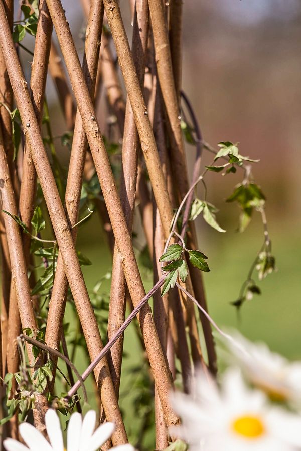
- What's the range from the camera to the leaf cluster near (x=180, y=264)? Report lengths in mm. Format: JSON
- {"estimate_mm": 416}
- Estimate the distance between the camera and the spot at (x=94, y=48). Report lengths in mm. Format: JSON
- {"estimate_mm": 430}
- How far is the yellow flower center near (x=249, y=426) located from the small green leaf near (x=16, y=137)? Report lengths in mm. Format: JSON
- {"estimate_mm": 253}
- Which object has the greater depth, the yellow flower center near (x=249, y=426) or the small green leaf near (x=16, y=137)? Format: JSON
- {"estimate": "small green leaf"}
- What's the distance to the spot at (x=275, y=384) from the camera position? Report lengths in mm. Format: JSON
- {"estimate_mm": 307}
